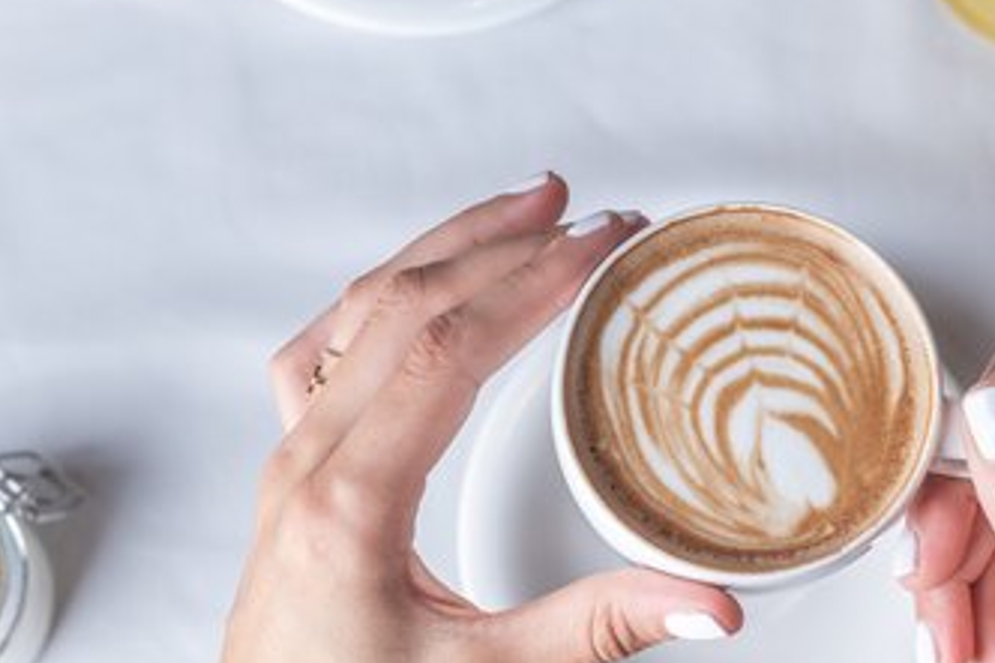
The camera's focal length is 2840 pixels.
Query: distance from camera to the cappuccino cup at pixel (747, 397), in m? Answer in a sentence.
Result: Looking through the camera, the cappuccino cup at pixel (747, 397) is about 0.728 m away.
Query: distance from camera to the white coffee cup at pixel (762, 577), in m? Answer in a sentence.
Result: Looking through the camera, the white coffee cup at pixel (762, 577) is about 0.705 m away.
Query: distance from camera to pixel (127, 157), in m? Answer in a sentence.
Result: Looking through the camera, pixel (127, 157) is about 0.854 m away.
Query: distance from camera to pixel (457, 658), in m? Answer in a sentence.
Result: Looking through the camera, pixel (457, 658) is about 0.703 m away.
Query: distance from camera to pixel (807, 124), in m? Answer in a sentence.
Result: Looking through the camera, pixel (807, 124) is about 0.866 m away.
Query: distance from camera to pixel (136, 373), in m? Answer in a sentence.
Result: Looking through the camera, pixel (136, 373) is about 0.848 m away.
